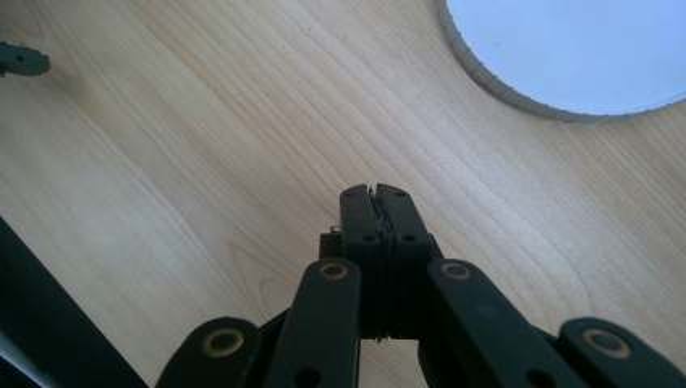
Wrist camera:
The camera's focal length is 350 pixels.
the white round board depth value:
0.182m
